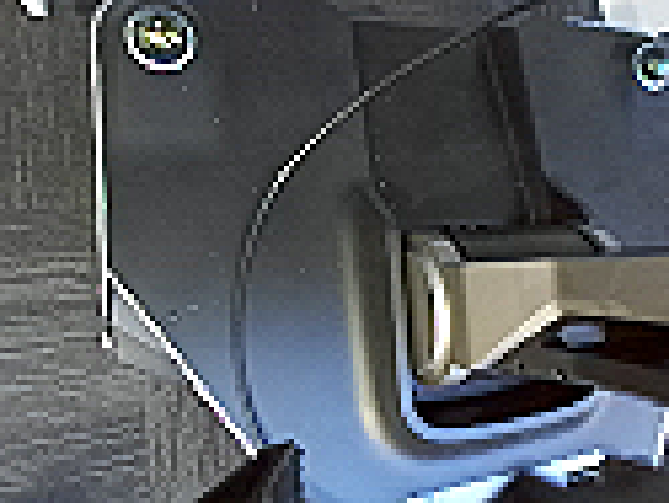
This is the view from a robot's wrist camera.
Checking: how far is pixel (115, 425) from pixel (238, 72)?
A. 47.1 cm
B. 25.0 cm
A. 47.1 cm
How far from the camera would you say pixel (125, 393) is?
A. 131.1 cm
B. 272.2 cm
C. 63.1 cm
C. 63.1 cm
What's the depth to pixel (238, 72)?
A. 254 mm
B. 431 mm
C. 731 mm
B. 431 mm
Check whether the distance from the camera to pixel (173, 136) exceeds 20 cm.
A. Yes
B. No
A. Yes
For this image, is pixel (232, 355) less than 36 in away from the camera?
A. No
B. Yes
B. Yes
